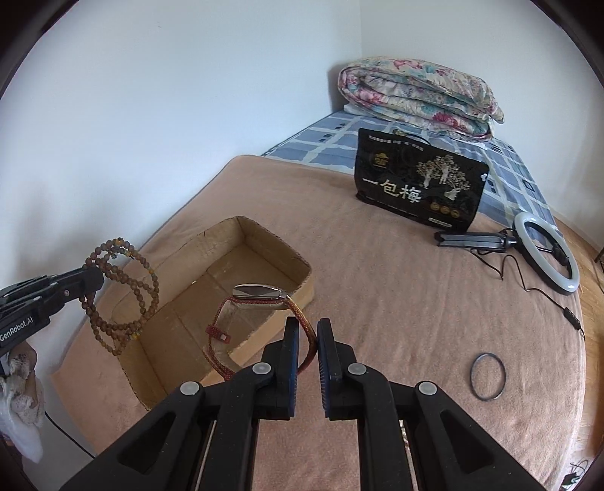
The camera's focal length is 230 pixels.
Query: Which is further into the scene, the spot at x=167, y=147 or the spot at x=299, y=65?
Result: spot at x=299, y=65
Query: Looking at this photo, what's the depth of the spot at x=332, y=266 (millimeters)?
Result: 348
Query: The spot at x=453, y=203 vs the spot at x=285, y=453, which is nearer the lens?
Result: spot at x=285, y=453
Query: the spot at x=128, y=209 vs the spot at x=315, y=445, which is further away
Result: spot at x=128, y=209
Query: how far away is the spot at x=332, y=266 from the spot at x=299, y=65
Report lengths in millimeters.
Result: 756
